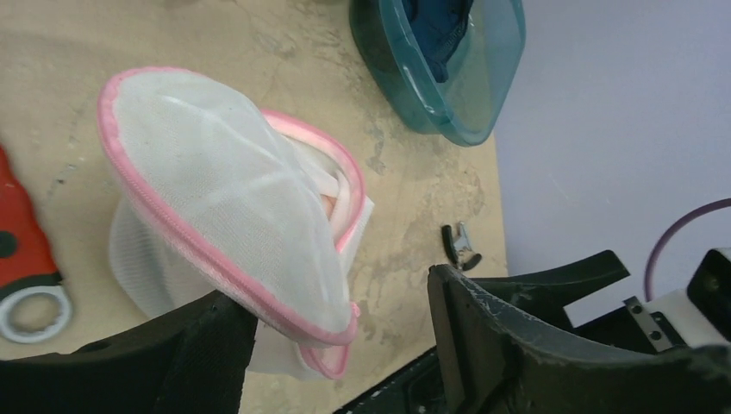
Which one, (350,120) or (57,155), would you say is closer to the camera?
(57,155)

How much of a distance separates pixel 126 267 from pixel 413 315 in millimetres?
331

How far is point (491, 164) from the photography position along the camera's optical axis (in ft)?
2.232

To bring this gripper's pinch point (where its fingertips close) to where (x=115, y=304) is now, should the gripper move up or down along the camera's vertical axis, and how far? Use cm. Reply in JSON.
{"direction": "down", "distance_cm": 3.5}

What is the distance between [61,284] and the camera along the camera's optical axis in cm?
20.8

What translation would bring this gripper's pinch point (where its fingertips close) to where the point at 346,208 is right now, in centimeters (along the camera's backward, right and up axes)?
(-11.5, -0.9, 2.7)

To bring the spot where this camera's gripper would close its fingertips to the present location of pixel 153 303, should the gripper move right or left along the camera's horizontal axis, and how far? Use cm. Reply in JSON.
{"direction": "left", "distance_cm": 13.7}

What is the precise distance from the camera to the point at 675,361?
4.1cm

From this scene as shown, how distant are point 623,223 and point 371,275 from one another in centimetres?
46.2

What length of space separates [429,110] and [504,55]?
277 mm

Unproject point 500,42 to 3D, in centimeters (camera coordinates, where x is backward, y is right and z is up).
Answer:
(-61.0, 21.5, 27.8)

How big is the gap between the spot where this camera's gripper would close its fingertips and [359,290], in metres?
0.262

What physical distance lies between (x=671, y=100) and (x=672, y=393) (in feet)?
2.255

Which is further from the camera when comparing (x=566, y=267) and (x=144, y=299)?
(x=566, y=267)

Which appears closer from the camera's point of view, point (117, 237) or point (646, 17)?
point (117, 237)

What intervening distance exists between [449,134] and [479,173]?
242mm

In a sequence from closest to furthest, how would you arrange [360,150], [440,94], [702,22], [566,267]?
[566,267] → [440,94] → [360,150] → [702,22]

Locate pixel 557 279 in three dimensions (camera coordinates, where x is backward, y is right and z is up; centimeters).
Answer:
(-25.6, 12.9, -4.7)

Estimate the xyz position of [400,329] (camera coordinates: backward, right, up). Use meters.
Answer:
(-0.452, 0.036, -0.145)

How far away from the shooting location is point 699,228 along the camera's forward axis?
21.46 inches

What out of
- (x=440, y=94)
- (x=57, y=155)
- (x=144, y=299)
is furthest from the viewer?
(x=440, y=94)

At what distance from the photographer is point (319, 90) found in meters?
0.377

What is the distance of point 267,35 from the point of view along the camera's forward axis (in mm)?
334

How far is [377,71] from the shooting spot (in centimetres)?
43.2

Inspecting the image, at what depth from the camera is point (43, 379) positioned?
4.9 cm

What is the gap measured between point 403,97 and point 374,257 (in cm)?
19.0

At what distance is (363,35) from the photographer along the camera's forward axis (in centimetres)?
41.2
